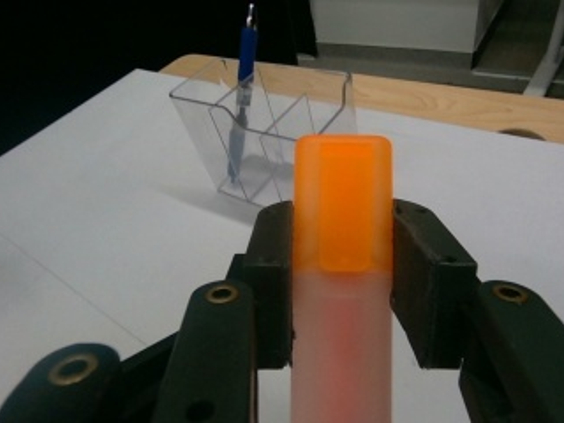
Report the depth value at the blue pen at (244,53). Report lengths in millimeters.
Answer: 287 millimeters
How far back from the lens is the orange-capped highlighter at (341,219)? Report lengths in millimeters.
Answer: 89 millimeters
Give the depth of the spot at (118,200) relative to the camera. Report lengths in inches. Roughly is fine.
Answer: 15 inches
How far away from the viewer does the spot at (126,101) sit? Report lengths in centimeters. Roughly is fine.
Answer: 54 centimeters
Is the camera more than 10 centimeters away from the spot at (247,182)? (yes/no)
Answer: yes
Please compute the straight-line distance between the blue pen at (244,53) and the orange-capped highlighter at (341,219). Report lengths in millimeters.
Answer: 235 millimeters
